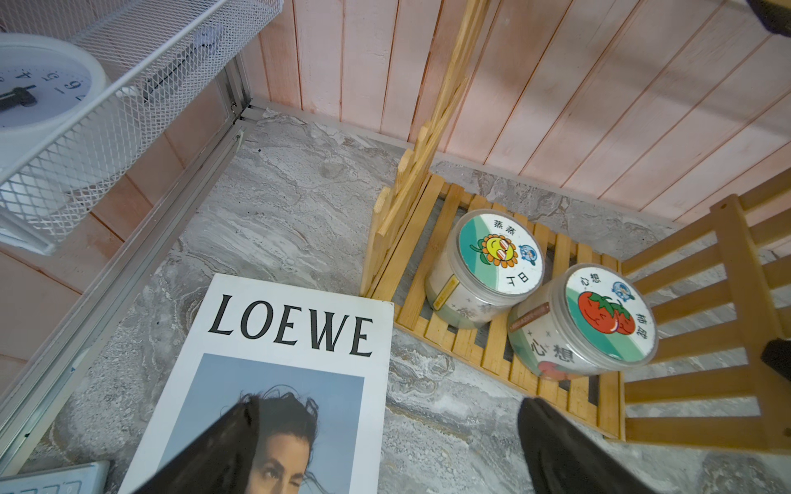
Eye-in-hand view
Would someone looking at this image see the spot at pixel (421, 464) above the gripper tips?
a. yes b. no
b
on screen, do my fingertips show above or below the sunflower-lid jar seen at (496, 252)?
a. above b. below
b
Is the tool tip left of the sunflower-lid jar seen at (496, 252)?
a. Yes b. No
a
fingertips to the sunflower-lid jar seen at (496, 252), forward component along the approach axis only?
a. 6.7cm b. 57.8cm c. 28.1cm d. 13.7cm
d
